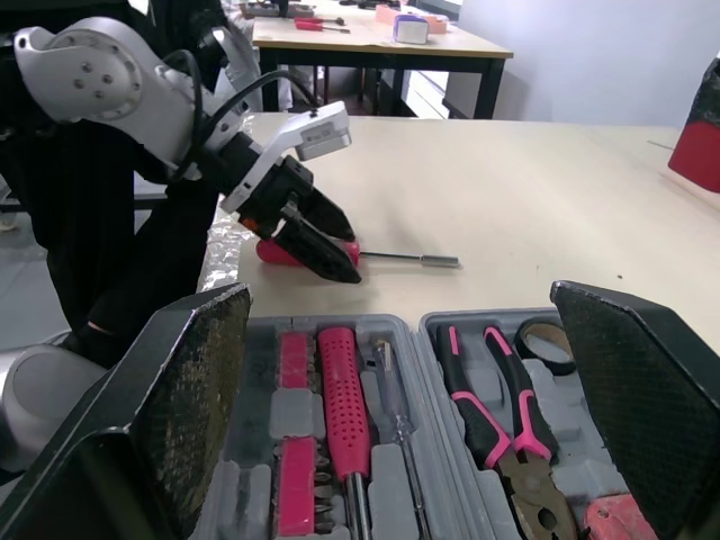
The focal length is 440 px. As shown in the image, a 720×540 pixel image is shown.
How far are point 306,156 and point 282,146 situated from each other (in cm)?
2.0

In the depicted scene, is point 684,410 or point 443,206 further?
point 443,206

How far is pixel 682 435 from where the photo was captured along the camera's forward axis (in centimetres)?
6.2

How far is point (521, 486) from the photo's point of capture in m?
0.21

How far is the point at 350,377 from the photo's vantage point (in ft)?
0.86

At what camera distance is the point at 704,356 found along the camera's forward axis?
0.206ft

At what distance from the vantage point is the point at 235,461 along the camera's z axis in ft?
0.73

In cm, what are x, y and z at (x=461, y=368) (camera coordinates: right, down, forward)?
(6.3, 6.1, 27.2)

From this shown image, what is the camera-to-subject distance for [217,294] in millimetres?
88

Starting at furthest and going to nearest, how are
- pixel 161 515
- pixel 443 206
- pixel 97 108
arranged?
pixel 443 206 → pixel 97 108 → pixel 161 515

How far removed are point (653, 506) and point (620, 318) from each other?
0.098 feet

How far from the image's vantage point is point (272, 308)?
330 mm

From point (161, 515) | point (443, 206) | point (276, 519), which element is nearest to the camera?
point (161, 515)

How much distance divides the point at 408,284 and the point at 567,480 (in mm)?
180

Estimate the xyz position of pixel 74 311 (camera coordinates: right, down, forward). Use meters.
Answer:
(-0.560, 0.081, 0.852)

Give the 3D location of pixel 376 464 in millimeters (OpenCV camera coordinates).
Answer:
(8, 99, 223)

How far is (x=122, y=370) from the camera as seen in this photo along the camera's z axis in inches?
2.45

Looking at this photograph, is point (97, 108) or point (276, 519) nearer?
point (276, 519)

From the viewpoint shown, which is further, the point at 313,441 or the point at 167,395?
the point at 313,441

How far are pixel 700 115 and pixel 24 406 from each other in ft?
2.54

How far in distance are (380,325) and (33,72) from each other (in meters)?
0.27

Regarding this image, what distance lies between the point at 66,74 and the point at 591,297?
1.039ft

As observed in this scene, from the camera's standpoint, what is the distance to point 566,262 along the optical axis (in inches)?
15.64
